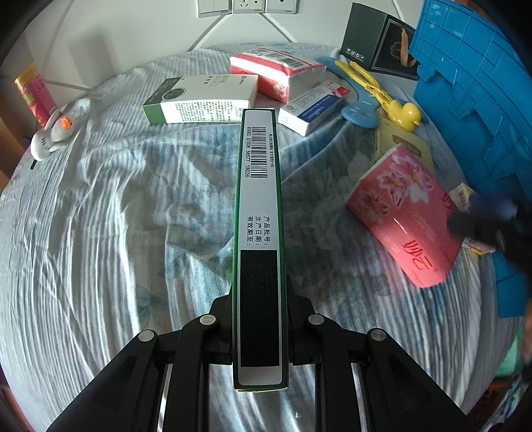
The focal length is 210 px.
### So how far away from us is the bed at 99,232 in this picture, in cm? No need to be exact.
approx. 16 centimeters

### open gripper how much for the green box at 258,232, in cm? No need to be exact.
approx. 2 centimeters

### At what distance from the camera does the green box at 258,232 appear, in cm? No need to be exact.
approx. 8 centimeters

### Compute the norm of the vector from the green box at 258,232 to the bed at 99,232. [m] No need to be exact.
approx. 0.19 meters

